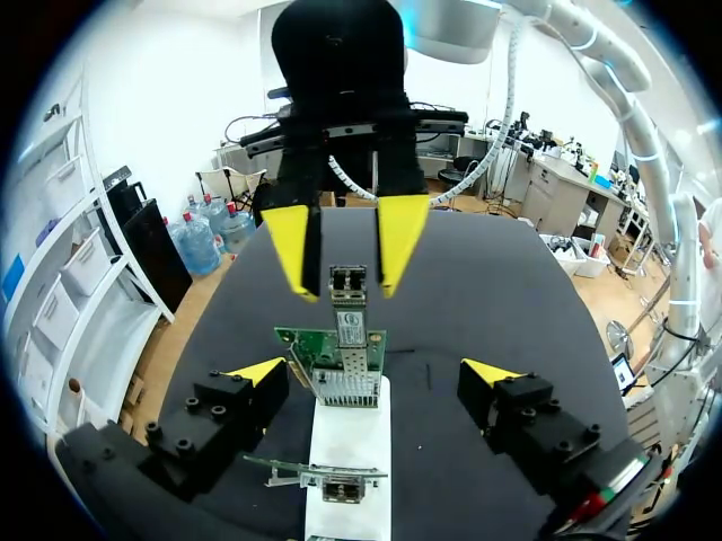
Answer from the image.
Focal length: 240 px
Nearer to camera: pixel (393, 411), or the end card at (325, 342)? The end card at (325, 342).
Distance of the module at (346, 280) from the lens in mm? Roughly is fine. Approx. 100 mm.
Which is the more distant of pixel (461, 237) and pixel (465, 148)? Pixel (465, 148).
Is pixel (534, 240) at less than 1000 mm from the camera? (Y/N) Y.
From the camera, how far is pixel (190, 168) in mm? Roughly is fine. Approx. 1559 mm.
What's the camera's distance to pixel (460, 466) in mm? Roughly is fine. Approx. 172 mm.
